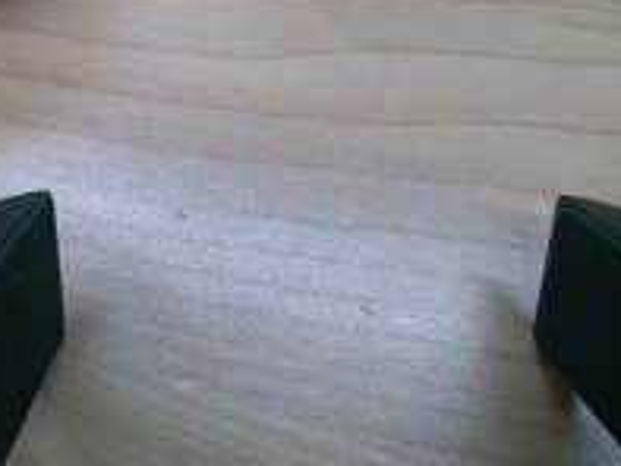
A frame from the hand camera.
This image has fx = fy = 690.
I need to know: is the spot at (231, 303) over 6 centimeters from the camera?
Yes.
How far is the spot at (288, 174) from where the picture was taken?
The distance from the camera to the spot at (288, 174) is 11.6 centimeters.
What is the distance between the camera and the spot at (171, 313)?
As far as I can tell, the spot at (171, 313) is 10.3 centimeters from the camera.
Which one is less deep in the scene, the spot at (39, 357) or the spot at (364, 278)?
Of the spot at (39, 357) and the spot at (364, 278), the camera is closer to the spot at (39, 357).
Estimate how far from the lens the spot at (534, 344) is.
The camera sees the spot at (534, 344) at a depth of 10.5 centimeters.
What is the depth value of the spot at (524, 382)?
In this image, the depth of the spot at (524, 382) is roughly 10.3 centimeters.
